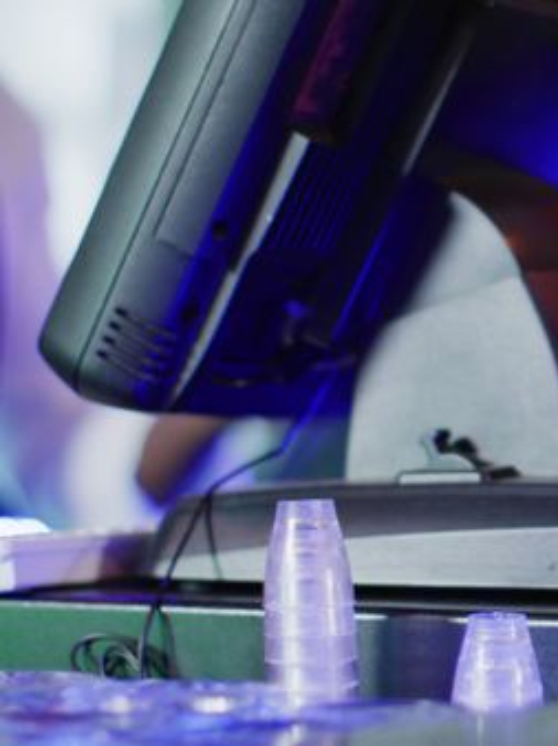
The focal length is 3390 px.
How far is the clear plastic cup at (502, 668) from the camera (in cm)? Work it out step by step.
Edge pixels: (497, 611), (497, 712)
Physical size ≈ 4.6 cm
Size in pixels = 712 - 611 = 101 px
Distance from the camera = focal length * physical size / size in pixels = 3390 * 4.6 / 101 = 154.4 cm
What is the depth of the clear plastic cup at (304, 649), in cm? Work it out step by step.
Edge pixels: (264, 651), (357, 648)
Physical size ≈ 4.4 cm
Size in pixels = sqrt((357 - 264)^2 + (651 - 648)^2) = 93 px
Distance from the camera = focal length * physical size / size in pixels = 3390 * 4.4 / 93 = 160.4 cm
